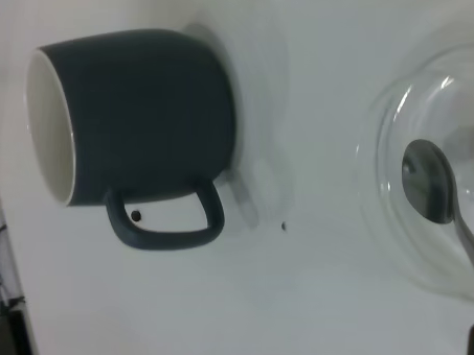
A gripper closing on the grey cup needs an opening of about 4 inches.
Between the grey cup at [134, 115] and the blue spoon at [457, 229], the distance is 6 inches.
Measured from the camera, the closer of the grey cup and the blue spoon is the blue spoon.
